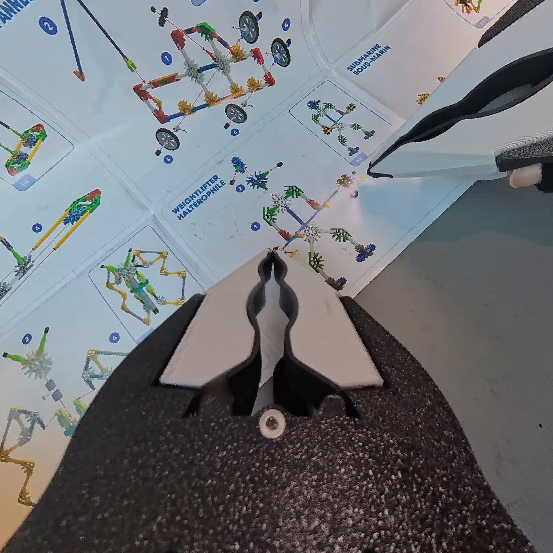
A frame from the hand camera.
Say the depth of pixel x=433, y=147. about 0.118 metres
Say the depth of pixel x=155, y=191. about 0.176 metres
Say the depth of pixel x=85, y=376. about 0.149 metres
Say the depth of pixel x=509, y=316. about 0.143 metres
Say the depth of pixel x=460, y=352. about 0.140 metres
